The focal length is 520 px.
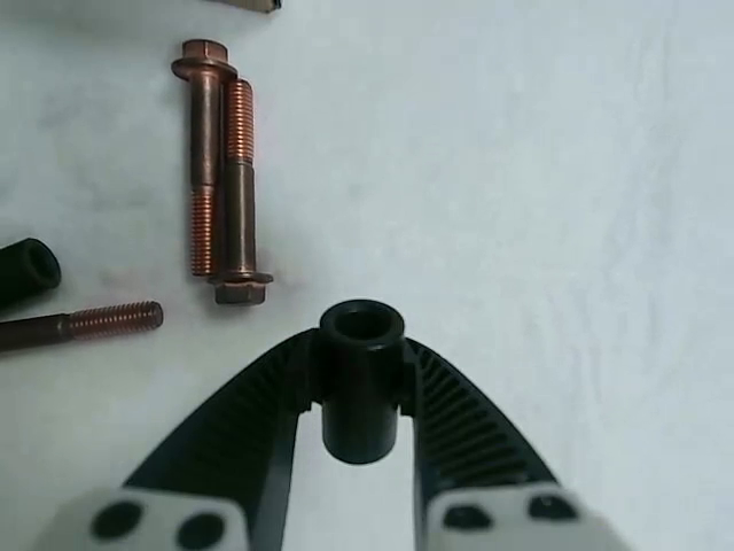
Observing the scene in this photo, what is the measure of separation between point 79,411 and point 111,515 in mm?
117

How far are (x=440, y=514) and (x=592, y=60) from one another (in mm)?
167

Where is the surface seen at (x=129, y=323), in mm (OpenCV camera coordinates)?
(-79, 15, 165)

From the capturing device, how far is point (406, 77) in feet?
0.587

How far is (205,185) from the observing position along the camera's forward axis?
16.9 cm

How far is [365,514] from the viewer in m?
0.171

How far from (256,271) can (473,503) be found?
0.379ft

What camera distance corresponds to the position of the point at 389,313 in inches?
5.05

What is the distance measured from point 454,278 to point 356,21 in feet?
0.312

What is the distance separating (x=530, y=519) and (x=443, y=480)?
15 millimetres

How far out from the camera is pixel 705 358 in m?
0.178

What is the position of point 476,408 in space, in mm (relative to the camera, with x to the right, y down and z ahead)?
(20, 26, 104)

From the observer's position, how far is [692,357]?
177 mm

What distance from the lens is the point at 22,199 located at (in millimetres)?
173

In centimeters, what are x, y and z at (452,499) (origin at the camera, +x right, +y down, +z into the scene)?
(1.1, 3.3, 7.6)

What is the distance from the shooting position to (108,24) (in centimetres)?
17.6

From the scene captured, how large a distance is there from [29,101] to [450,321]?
0.526 feet

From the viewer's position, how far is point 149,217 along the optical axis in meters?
0.174
